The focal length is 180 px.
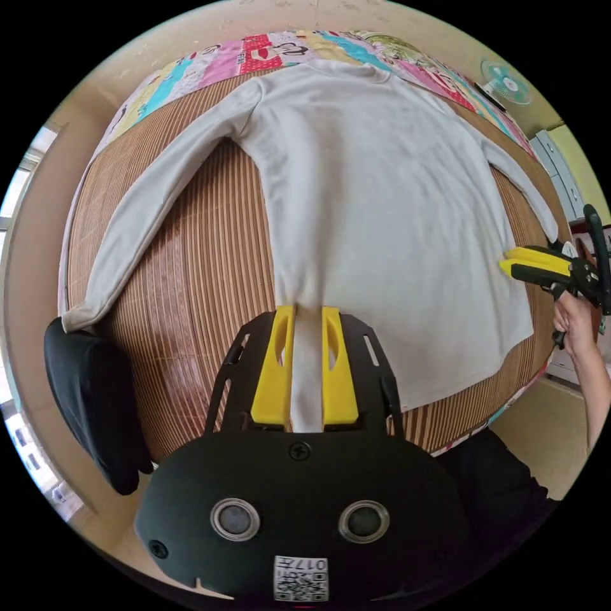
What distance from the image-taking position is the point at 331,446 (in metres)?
0.05

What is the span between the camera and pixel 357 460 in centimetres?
4.4
